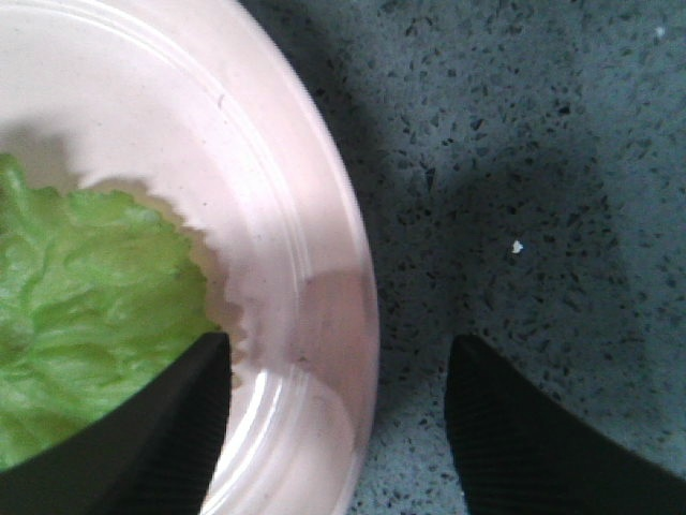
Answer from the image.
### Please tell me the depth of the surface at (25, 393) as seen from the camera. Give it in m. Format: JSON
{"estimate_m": 0.131}

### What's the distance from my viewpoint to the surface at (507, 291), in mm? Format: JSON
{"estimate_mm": 136}

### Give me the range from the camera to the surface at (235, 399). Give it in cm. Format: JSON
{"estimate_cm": 14.0}

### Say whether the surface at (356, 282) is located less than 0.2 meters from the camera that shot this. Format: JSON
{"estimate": true}

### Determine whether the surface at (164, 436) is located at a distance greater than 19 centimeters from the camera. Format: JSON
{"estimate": false}

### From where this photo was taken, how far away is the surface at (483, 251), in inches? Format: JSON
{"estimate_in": 5.3}

